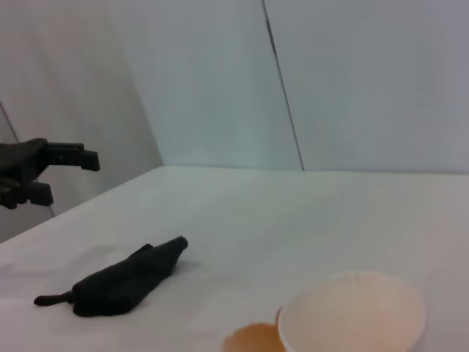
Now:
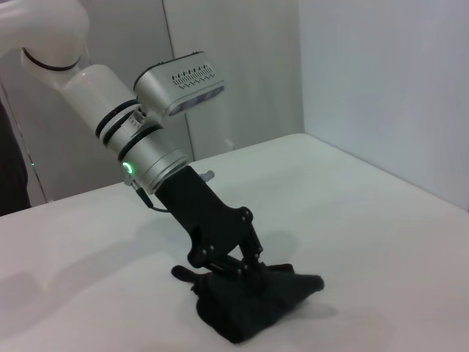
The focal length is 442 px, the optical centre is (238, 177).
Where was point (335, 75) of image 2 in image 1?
[173, 103]
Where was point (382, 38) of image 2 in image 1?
[197, 58]
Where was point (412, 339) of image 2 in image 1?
[275, 252]
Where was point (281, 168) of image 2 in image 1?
[148, 192]
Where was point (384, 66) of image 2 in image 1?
[206, 79]
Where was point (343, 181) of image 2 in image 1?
[204, 184]
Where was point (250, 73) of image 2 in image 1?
[106, 144]
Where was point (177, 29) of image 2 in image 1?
[22, 127]
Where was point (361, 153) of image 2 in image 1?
[214, 161]
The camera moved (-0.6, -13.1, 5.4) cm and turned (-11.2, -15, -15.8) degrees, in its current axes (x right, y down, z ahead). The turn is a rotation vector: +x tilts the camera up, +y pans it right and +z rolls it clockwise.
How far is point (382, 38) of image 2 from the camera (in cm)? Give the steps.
Match in image 1: (197, 58)
Lens distortion: small
Corrected for the turn = (197, 58) rotated by (11.2, 15, 15.8) degrees = (364, -35)
Disparity in y = -35 − 38 = -73 px
Pixels from centre = -35 − 177 = -212 px
Depth = (focal length × move down − pixels from centre × move ahead) / disparity = (442 × (-13.1) − (-212) × 5.4) / (-73) = (-5790.2 − (-1144.8)) / (-73) = -4645.4 / (-73) = 63.6 cm
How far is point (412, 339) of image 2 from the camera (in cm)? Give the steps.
Match in image 1: (275, 252)
Lens distortion: small
Corrected for the turn = (275, 252) rotated by (11.2, 15, 15.8) degrees = (383, 191)
Disparity in y = 191 − 339 = -148 px
Pixels from centre = 191 − 177 = 14 px
Depth = (focal length × move down − pixels from centre × move ahead) / disparity = (442 × (-13.1) − 14 × 5.4) / (-148) = (-5790.2 − 75.6) / (-148) = -5865.8 / (-148) = 39.6 cm
